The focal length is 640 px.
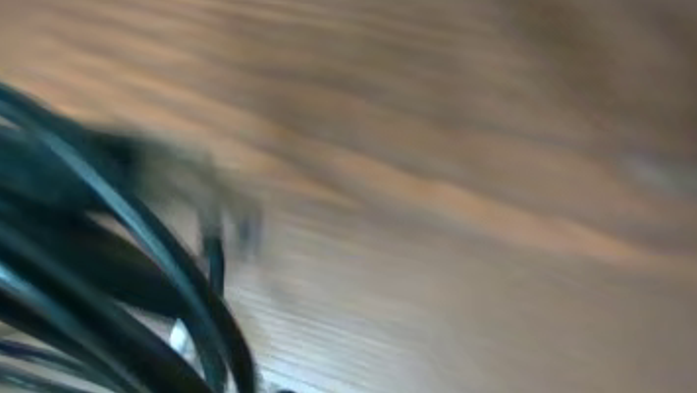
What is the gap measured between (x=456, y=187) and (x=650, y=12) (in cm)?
10.6

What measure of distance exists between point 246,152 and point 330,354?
0.338 feet

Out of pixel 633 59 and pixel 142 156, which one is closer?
pixel 633 59

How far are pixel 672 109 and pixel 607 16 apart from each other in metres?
0.047

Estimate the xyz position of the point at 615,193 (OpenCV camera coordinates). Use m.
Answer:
(0.107, -0.001, 0.284)

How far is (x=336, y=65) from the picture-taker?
306mm

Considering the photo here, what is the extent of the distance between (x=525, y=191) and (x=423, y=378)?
0.091 meters

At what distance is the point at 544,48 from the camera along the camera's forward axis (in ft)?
0.972

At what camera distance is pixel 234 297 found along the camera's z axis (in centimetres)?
29.6

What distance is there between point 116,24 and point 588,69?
22.6 centimetres

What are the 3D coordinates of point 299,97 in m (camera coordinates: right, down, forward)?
(-0.025, -0.047, 0.307)

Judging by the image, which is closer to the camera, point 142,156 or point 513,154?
point 513,154

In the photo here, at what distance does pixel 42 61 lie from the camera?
32.7cm

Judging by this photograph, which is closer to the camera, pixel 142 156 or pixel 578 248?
pixel 578 248

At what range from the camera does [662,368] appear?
27.3cm

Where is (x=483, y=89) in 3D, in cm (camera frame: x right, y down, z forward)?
(5.7, -4.6, 29.7)

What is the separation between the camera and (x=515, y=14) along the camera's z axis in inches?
11.81

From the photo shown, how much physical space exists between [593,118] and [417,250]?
0.091 m

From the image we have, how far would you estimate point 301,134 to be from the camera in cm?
30.4

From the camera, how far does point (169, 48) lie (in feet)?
1.044

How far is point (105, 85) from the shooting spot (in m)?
0.320
